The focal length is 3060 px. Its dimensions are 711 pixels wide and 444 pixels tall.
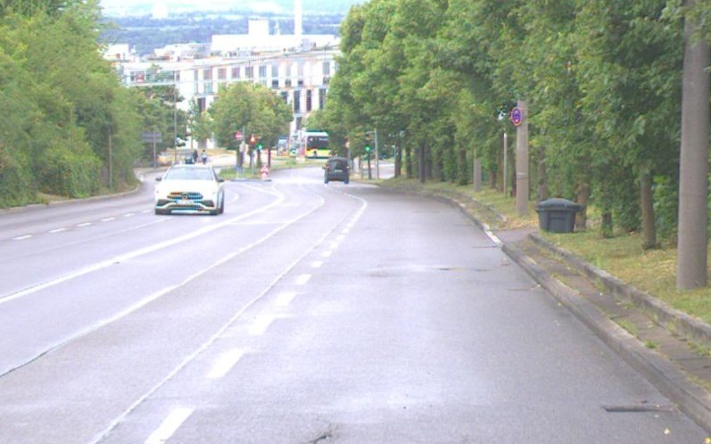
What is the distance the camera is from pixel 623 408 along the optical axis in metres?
19.6

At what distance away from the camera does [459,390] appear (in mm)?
21083

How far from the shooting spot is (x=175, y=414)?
63.2 feet

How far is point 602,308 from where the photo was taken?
33.1 metres

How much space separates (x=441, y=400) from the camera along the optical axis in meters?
20.2

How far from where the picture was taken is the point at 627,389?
21.7 m

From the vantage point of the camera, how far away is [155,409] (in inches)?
757

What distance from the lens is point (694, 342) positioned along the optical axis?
2440 cm

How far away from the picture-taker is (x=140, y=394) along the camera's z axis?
20918 mm
